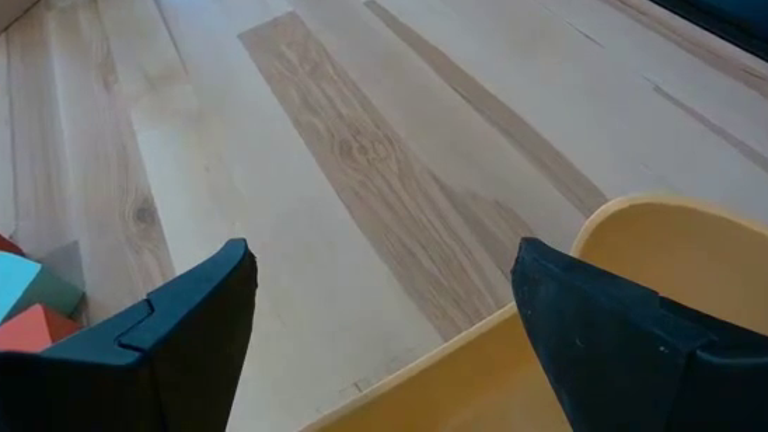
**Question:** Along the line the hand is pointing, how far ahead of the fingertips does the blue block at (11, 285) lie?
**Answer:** Roughly 6.9 centimetres ahead of the tips.

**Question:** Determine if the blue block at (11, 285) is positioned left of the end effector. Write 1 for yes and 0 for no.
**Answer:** 1

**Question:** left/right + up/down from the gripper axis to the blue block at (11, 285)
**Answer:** It's 15.2 centimetres to the left and 5.2 centimetres down in the gripper's frame.

